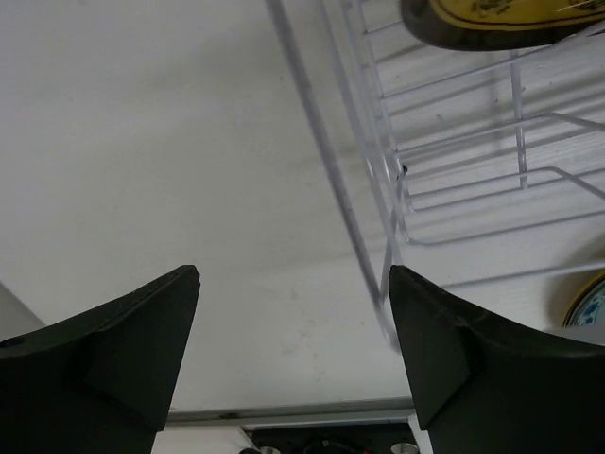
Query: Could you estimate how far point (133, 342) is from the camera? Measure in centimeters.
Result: Looks like 9.5 cm.
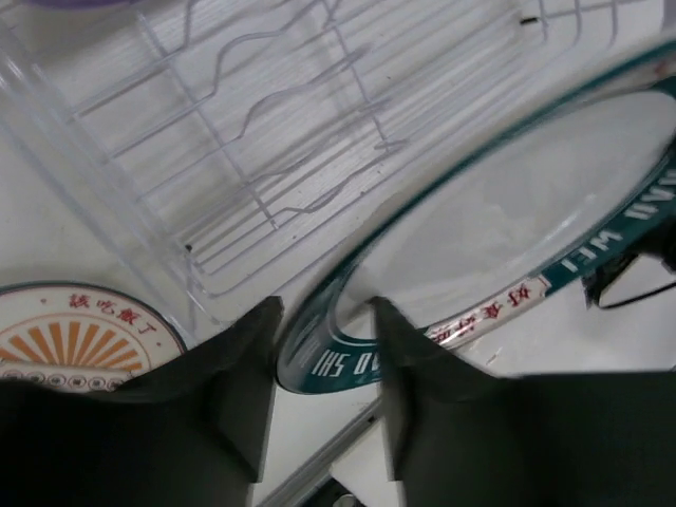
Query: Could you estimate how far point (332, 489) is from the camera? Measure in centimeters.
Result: Looks like 47.4 cm.
